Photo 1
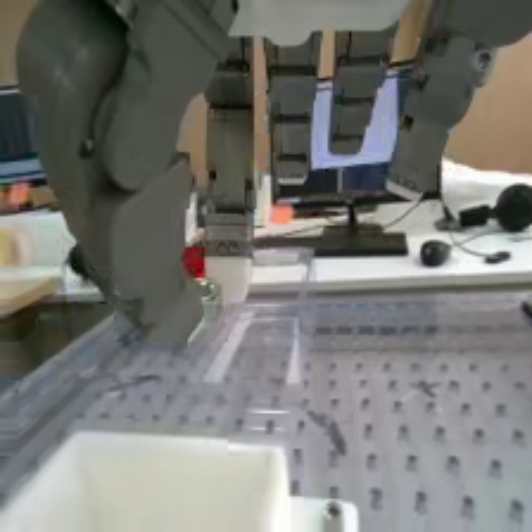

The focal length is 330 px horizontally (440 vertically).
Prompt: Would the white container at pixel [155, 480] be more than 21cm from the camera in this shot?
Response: Nope.

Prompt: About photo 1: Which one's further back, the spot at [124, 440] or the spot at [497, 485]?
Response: The spot at [497, 485].

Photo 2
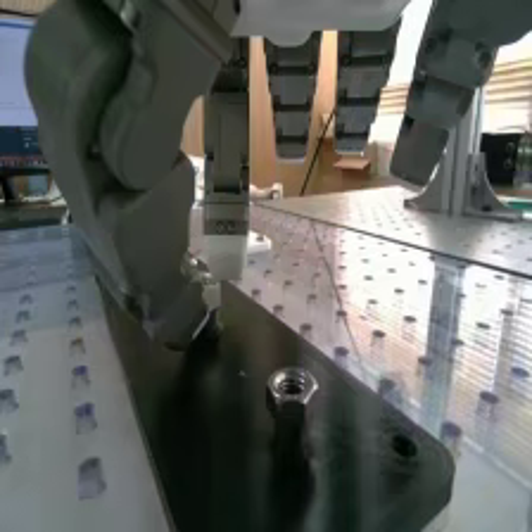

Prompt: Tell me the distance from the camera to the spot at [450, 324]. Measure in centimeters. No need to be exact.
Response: 17cm.

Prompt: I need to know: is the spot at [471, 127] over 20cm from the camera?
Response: Yep.

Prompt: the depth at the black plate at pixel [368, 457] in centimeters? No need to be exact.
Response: 9cm.

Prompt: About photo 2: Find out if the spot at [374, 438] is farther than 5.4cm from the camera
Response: Yep.

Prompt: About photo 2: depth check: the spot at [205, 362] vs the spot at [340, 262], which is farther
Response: The spot at [340, 262].

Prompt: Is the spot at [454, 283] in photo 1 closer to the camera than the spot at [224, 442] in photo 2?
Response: Nope.

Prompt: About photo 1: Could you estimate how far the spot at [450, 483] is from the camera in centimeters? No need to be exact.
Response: 19cm.

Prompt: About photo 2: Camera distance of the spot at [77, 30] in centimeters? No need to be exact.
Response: 6cm.

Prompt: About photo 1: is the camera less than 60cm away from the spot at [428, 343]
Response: Yep.

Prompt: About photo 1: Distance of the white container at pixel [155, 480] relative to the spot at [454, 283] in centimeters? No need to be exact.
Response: 69cm.

